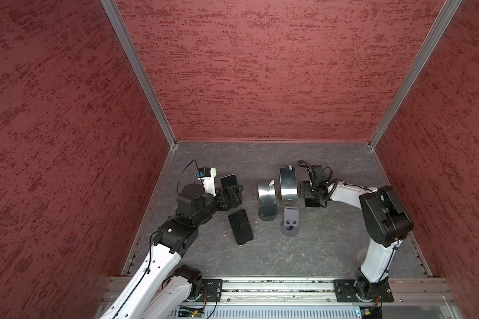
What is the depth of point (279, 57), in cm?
87.5
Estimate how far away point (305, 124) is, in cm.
116.9
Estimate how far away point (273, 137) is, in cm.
125.3
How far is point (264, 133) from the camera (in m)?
1.222
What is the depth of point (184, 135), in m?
1.242
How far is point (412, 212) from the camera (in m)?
0.949
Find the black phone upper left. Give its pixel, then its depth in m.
(227, 182), 0.912 m
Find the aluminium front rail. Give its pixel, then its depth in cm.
(233, 289), 77.0 cm
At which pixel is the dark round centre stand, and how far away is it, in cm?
(268, 218), 92.4 cm
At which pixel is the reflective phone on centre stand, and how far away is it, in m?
(268, 211), 0.885 m
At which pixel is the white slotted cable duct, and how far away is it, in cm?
(194, 315), 72.8 cm
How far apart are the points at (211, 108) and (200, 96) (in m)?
0.082
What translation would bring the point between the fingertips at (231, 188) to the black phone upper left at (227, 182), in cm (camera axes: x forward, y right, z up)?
17.1, -4.5, 0.5
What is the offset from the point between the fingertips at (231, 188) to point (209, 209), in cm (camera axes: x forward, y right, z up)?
-12.8, -4.4, -4.5
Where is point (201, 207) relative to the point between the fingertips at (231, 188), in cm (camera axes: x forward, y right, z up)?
-17.7, -5.3, -3.0
